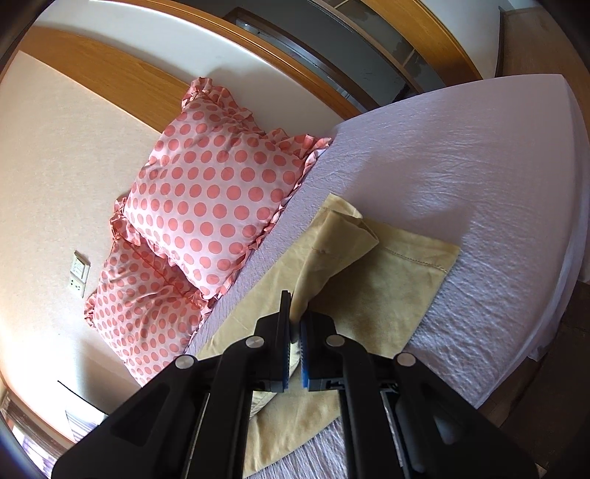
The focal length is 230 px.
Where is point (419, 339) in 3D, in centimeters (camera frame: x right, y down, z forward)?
(6.5, 5.2, 9.7)

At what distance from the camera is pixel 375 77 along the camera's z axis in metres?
1.834

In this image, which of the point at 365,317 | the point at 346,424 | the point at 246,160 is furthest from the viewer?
the point at 246,160

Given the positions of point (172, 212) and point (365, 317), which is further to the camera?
point (172, 212)

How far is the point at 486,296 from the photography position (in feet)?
0.252

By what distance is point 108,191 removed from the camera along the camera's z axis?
20.68 inches

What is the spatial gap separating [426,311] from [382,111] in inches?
12.94

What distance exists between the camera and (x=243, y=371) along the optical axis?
6.3 centimetres

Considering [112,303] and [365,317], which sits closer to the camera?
[365,317]

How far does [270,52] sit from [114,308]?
3.059ft

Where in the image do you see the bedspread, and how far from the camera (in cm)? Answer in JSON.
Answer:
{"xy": [479, 184], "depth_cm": 10.8}

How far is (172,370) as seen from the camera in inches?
2.39

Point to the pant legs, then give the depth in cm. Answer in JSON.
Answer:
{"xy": [379, 280], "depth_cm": 14.4}

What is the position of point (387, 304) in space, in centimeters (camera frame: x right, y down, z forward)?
(5.7, 4.0, 12.8)

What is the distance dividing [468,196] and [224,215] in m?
0.401

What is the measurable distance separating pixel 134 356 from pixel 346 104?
1045mm

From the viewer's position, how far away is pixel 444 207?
0.417 feet

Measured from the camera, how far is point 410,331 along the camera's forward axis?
0.103 meters

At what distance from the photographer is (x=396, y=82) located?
1889 millimetres
